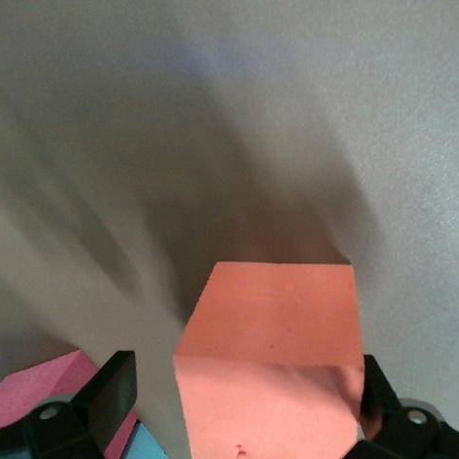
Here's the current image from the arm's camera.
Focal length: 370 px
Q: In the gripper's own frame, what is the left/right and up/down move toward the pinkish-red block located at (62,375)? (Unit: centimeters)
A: Left: 9.8 cm, down: 1.5 cm.
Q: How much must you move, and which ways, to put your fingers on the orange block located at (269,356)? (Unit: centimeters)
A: Right: 1.1 cm, up: 2.8 cm, back: 4.6 cm.
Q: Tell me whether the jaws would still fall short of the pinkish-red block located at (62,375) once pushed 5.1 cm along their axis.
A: No.
